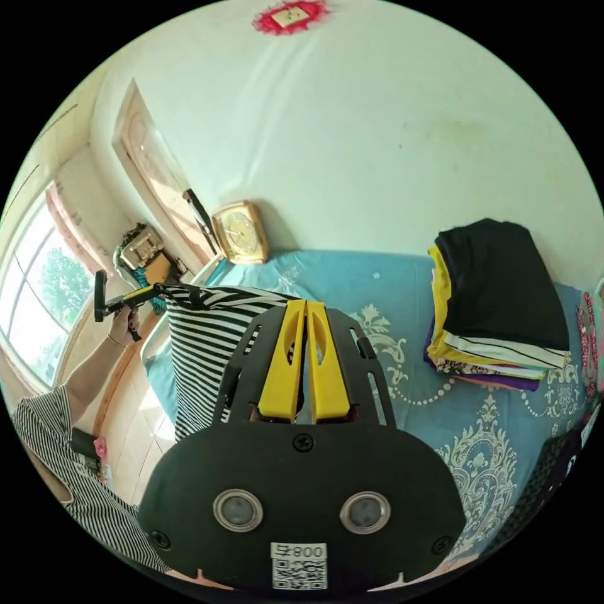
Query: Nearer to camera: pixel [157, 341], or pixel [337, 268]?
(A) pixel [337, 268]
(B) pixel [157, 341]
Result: A
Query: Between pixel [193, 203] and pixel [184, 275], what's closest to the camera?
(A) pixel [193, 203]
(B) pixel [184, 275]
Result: A
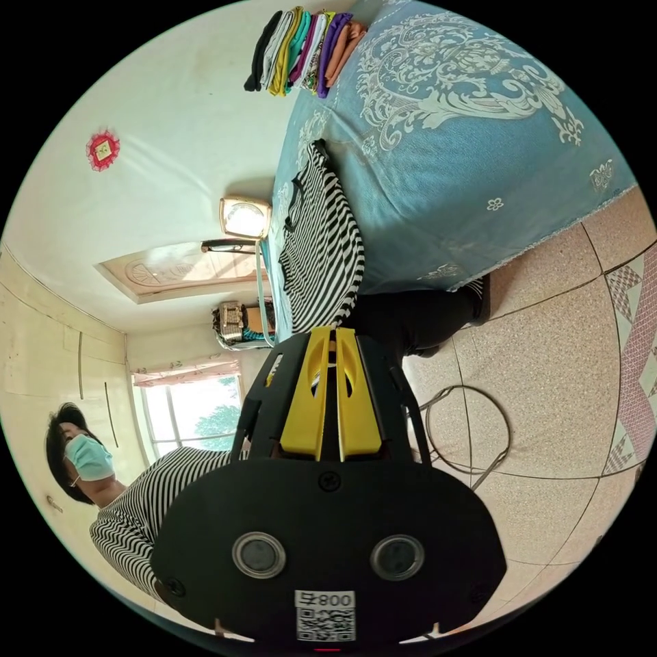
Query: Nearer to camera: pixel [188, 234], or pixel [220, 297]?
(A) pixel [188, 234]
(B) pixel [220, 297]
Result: A
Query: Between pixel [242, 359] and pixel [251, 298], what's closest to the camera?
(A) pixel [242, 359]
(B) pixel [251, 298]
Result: B
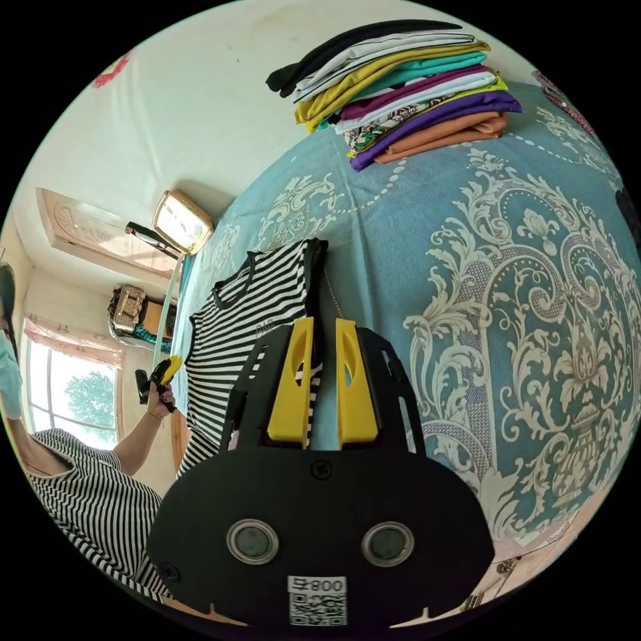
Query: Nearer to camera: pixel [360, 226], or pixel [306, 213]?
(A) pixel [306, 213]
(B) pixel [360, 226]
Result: B
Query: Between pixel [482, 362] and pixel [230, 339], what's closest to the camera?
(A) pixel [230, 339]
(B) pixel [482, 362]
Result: B
